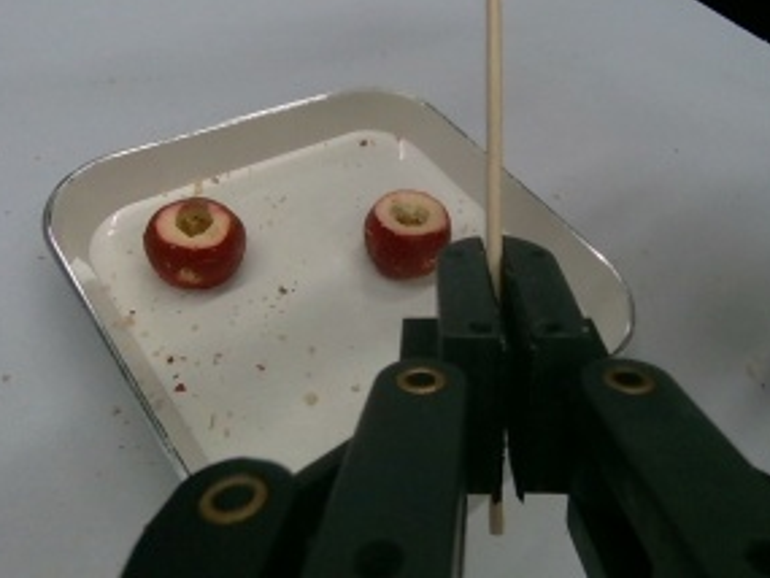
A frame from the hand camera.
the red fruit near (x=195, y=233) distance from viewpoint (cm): 18.2
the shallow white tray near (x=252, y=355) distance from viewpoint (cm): 17.3
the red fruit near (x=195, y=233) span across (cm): 2.8
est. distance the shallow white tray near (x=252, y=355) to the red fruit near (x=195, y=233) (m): 0.042
